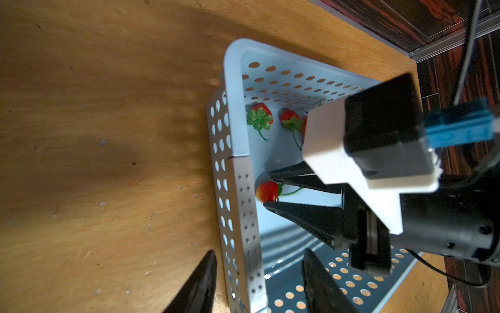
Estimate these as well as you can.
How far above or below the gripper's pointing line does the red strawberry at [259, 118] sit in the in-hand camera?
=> up: 3.8 cm
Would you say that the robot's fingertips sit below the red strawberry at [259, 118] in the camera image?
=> yes
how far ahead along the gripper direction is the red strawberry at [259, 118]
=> approximately 12.4 cm
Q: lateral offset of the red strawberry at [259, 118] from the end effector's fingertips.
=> right: 0.7 cm
